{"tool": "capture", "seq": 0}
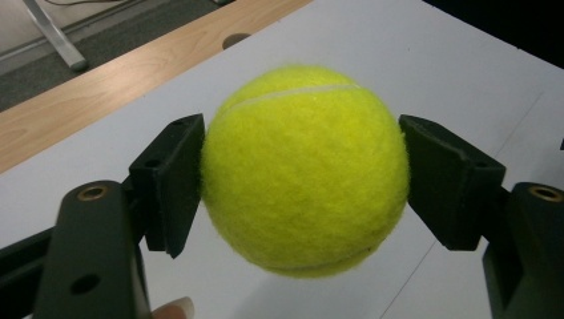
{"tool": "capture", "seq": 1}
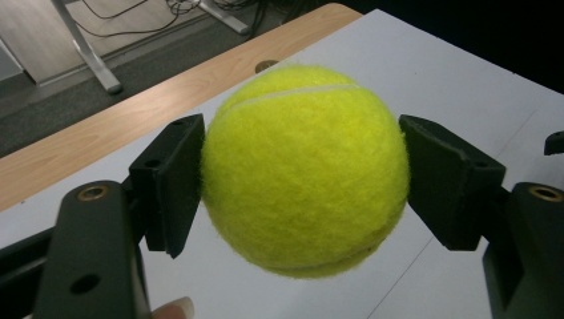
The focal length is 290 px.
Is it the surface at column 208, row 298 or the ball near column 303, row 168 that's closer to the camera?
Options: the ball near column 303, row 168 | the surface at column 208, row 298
the ball near column 303, row 168
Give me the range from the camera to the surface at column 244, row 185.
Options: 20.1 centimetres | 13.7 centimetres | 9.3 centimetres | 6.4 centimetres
6.4 centimetres
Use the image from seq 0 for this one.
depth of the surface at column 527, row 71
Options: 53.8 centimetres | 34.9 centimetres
34.9 centimetres
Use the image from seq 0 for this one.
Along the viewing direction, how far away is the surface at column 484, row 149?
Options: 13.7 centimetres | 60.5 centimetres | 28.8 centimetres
28.8 centimetres
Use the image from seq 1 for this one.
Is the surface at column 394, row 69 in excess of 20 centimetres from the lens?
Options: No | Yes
Yes
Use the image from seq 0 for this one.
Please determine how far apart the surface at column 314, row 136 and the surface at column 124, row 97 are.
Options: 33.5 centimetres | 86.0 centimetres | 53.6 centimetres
33.5 centimetres
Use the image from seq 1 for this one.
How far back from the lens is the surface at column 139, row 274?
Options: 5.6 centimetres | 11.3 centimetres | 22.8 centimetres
5.6 centimetres
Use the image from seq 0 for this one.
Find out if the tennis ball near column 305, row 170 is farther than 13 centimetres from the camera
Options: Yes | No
No
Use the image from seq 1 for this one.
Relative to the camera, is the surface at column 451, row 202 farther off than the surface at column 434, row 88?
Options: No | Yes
No
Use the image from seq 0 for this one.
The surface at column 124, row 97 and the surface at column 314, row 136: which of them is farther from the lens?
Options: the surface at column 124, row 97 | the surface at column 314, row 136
the surface at column 124, row 97
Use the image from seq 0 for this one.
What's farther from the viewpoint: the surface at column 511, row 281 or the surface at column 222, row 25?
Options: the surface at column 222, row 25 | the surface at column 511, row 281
the surface at column 222, row 25
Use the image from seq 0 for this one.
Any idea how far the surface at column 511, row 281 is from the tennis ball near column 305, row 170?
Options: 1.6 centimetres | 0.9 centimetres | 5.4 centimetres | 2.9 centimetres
5.4 centimetres
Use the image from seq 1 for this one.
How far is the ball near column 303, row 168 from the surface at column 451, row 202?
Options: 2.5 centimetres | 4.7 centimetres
4.7 centimetres
